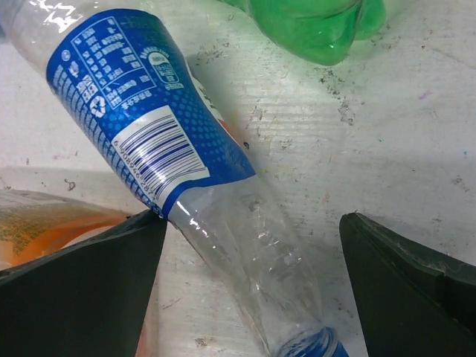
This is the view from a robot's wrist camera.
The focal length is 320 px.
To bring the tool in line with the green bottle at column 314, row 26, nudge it right.
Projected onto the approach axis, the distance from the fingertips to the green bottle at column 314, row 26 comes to 2.5 cm.
